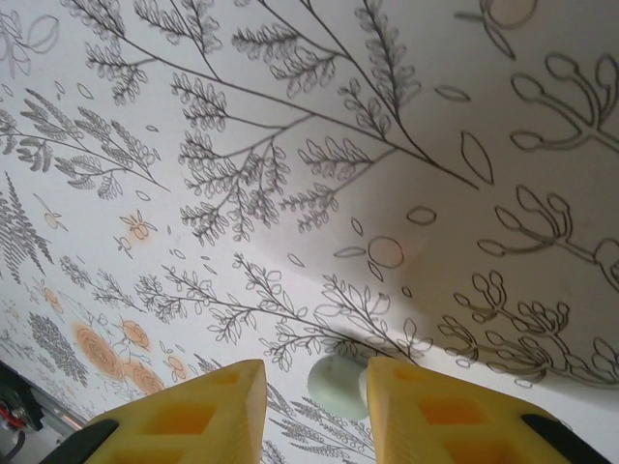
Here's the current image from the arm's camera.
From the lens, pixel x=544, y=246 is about 7.4 cm away.
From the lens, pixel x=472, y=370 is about 9.6 cm away.
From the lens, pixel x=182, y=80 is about 9.9 cm away.
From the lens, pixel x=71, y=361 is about 25.3 cm away.
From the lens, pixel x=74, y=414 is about 31.2 cm away.
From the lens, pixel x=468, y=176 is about 7.5 cm away.
